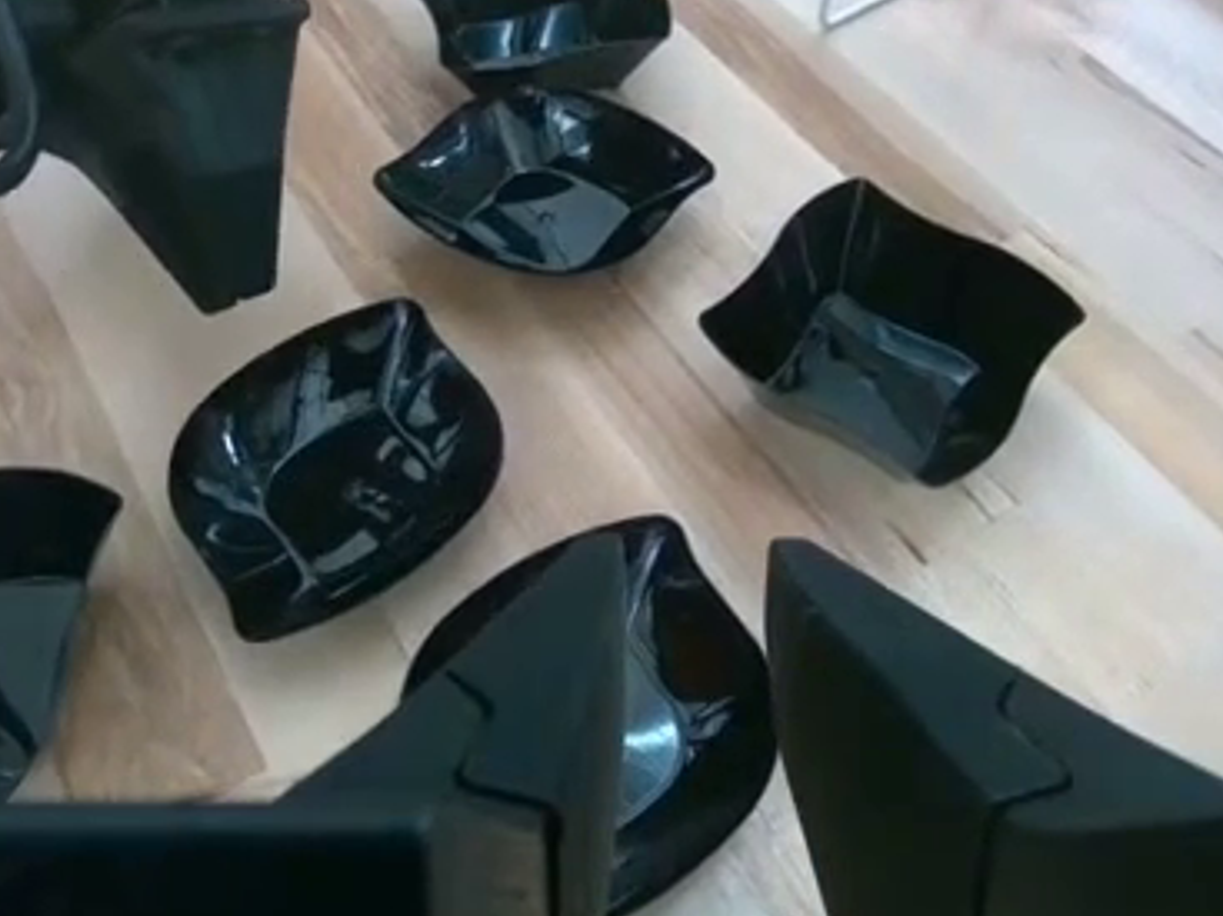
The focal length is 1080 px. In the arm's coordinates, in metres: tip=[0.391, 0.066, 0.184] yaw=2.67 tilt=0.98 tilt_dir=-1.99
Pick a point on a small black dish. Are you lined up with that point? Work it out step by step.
Small black dish: at (338, 454)
Going straight down, the gripper lands at: (703, 912)
Error right in the picture ≈ -0.093 m
Error up in the picture ≈ 0.111 m
Picture right, in the arm's axes = (cos(yaw), sin(yaw)) = (cos(2.67), sin(2.67)) = (-0.891, 0.454)
Picture up, in the arm's axes = (-sin(yaw), cos(yaw)) = (-0.454, -0.891)
Move = error right × picture right + error up × picture up = -0.093 × (-0.891, 0.454) + 0.111 × (-0.454, -0.891) = (0.032, -0.141) m
Goal = tip + move = (0.391, 0.066) + (0.032, -0.141) = (0.423, -0.075) m
Length of the move = √(0.032² + (-0.141)²) = 0.145 m
Lined up (within 0.02 m)? 0.145 ≥ 0.02, so no
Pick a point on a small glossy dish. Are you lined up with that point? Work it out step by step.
Small glossy dish: at (544, 1)
Going straight down, the gripper lands at: (703, 912)
Error right in the picture ≈ -0.040 m
Error up in the picture ≈ 0.313 m
Picture right, in the arm's axes = (cos(yaw), sin(yaw)) = (cos(2.67), sin(2.67)) = (-0.891, 0.454)
Picture up, in the arm's axes = (-sin(yaw), cos(yaw)) = (-0.454, -0.891)
Move = error right × picture right + error up × picture up = -0.040 × (-0.891, 0.454) + 0.313 × (-0.454, -0.891) = (-0.106, -0.297) m
Goal = tip + move = (0.391, 0.066) + (-0.106, -0.297) = (0.285, -0.231) m
Length of the move = √((-0.106)² + (-0.297)²) = 0.315 m
Lined up (within 0.02 m)? 0.315 ≥ 0.02, so no
